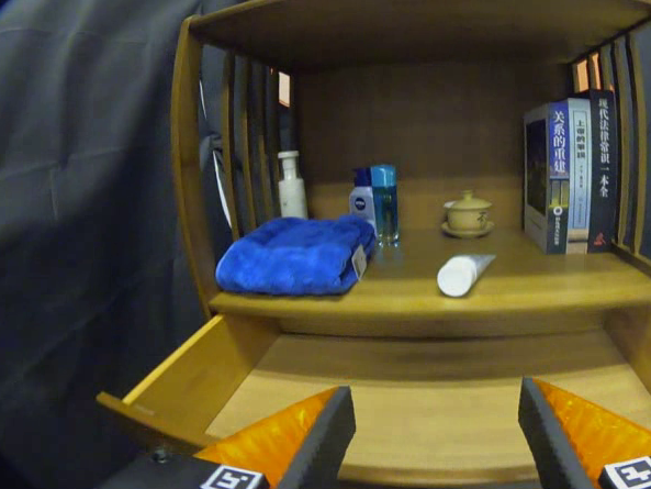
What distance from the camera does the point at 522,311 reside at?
1.013 ft

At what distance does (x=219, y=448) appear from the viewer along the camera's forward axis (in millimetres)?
96

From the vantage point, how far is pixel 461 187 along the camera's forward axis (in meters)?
0.637

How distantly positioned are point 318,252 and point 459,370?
238 millimetres

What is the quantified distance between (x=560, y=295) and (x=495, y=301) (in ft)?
0.241

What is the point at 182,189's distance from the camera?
1.301ft

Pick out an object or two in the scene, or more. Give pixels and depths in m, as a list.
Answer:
- white tube (463,274): 0.349 m
- small lidded cup (468,213): 0.554 m
- folded blue towel (295,256): 0.421 m
- white pump bottle (291,185): 0.613 m
- drawer (427,392): 0.370 m
- bench (537,282): 0.353 m

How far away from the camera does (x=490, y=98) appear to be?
568 mm

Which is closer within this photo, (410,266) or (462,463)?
(462,463)

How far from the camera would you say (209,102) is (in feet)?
3.729

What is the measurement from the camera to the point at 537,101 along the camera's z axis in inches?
21.17

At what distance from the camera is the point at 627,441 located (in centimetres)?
6.1

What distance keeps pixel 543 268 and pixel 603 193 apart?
16.4 centimetres

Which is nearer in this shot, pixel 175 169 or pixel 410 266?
pixel 175 169

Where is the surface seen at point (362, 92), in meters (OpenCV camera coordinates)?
(0.055, -0.338, 0.645)

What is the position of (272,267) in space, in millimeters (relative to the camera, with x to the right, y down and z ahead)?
(-63, 30, 418)

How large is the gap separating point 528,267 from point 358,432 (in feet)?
1.019

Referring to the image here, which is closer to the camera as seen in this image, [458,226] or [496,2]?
[496,2]
